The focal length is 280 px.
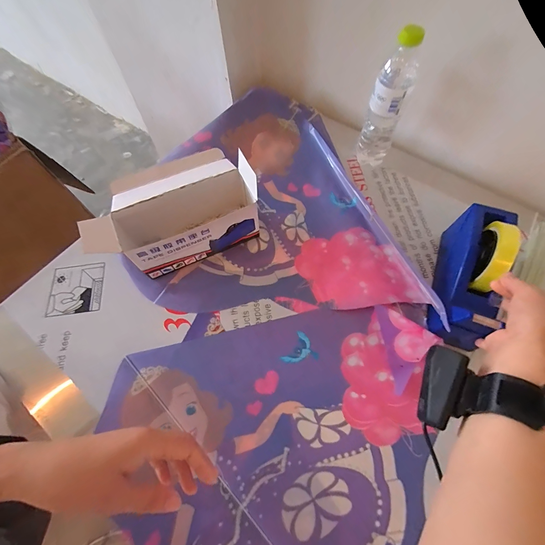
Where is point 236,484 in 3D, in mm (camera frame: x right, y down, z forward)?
(-46, 270, 358)

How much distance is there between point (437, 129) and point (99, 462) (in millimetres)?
687

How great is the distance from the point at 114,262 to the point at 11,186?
0.503 meters

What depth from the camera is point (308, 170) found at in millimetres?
573

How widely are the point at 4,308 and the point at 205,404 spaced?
1.290 ft

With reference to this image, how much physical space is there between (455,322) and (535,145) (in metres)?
0.363

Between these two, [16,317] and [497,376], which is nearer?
[497,376]

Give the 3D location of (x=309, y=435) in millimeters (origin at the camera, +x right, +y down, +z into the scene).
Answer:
(50, 224, 384)

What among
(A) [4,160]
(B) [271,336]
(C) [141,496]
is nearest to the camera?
(C) [141,496]

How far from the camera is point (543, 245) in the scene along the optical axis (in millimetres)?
495

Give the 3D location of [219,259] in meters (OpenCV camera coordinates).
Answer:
(-0.097, -0.024, 0.510)

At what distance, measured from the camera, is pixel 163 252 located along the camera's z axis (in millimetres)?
432

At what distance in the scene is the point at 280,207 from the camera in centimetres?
55.1

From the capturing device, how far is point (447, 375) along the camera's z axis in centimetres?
25.3

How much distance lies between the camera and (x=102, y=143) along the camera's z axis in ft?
4.105

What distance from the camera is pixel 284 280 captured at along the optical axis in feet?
1.603

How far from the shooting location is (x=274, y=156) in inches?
23.34

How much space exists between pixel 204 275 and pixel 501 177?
0.579 metres

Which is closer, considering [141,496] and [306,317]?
[141,496]

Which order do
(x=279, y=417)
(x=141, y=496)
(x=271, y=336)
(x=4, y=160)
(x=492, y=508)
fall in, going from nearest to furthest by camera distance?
(x=492, y=508) → (x=141, y=496) → (x=279, y=417) → (x=271, y=336) → (x=4, y=160)

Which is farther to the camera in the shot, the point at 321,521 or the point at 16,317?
the point at 16,317

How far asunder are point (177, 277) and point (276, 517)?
1.216 ft

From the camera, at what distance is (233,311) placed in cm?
46.7
